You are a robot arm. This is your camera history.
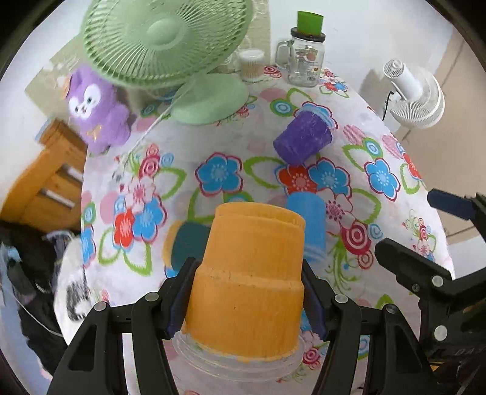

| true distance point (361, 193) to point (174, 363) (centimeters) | 40 |
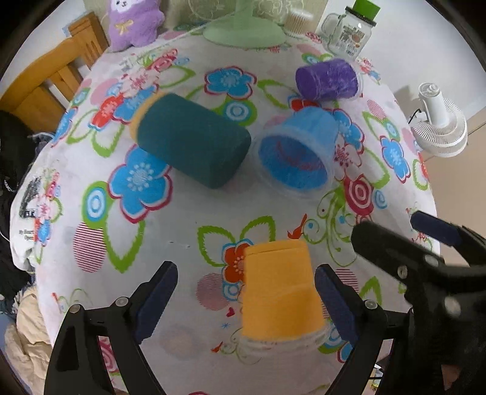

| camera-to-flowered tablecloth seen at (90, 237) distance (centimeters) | 16 |
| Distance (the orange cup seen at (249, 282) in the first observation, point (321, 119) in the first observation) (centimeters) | 25 |
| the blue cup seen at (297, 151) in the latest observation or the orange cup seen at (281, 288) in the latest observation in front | orange cup |
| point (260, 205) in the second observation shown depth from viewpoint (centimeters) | 19 |
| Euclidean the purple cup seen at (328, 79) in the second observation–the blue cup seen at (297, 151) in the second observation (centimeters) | 12 |
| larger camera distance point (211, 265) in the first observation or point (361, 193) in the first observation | point (361, 193) in the first observation |
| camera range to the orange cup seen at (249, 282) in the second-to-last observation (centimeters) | 7 |
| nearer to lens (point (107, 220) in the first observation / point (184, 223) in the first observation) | point (184, 223) in the first observation |
